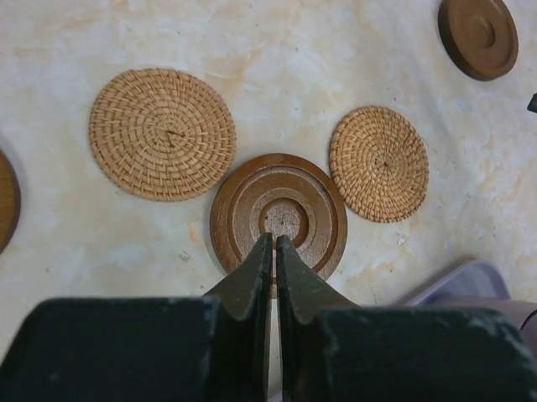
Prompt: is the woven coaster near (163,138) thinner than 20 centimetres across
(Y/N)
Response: Y.

